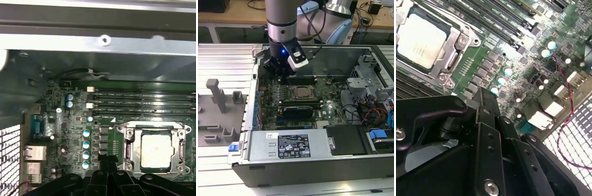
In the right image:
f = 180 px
the cpu at column 421, row 41 grasp width (centimetres): 4.4
the dark metal-framed socket at column 445, row 66 depth (from camera) (centimetres): 19.9
Euclidean the dark metal-framed socket at column 445, row 66–the cpu at column 421, row 41 (centimetres): 3.5
